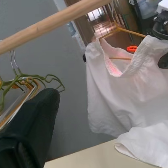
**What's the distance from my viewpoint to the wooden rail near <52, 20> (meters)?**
0.303 meters

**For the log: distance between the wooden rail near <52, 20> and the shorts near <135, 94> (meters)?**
0.234 meters

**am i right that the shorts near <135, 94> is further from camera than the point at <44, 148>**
yes

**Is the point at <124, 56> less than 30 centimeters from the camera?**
no

